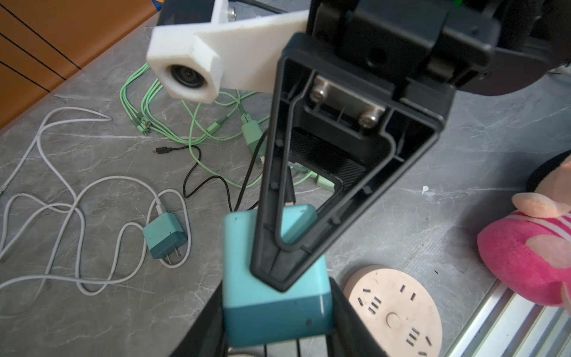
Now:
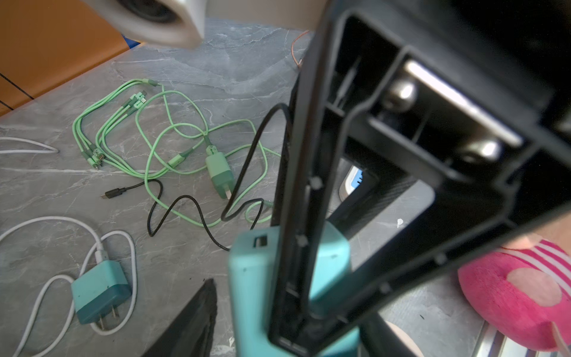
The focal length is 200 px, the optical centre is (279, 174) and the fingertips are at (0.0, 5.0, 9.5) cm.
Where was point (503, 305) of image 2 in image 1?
[517, 265]
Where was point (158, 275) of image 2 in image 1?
[206, 225]
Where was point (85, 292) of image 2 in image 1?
[154, 236]
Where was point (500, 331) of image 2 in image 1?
[510, 287]
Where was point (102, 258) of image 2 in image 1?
[162, 210]
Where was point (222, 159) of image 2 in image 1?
[256, 127]
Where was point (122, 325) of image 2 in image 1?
[183, 262]
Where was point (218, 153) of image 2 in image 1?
[252, 121]
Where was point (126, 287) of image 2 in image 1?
[182, 234]
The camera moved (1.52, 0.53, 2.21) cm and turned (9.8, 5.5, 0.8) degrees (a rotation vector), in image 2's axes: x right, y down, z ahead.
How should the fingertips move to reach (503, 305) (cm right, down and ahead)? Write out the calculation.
In image 1: (517, 265)
Lens distortion: small, but non-square pixels can throw off triangulation
Estimated depth: about 18.7 cm
Right of the camera: about 20.9 cm
Down from the camera: about 11.4 cm
From the fingertips = (right, down, depth) - fingertips = (20.9, 11.4, 18.7) - (0.0, 5.0, 9.5) = (20.9, 6.4, 9.2) cm
Would closing now pinch that exact spot? no
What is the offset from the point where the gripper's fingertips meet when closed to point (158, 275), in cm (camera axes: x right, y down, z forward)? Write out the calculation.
In image 1: (206, 225)
Lens distortion: small
With the camera's turn undone = (206, 225) rotated by (-9.8, -5.5, -0.8) degrees = (179, 268)
Parallax in x = 179 - 158 = 21 px
Pixels from centre = 179 - 279 = -100 px
Depth = (focal length * move right - pixels from centre * move ahead) / parallax = (200 * 1.52 - (-100) * 2.21) / 21 = (304 - (-221)) / 21 = 525 / 21 = 25.0 cm
Right of the camera: about -15.2 cm
Down from the camera: about 11.7 cm
From the fingertips = (right, down, depth) - fingertips = (-15.2, 11.7, 25.0) - (0.0, 5.0, 9.5) = (-15.2, 6.7, 15.5) cm
Would closing now pinch that exact spot? no
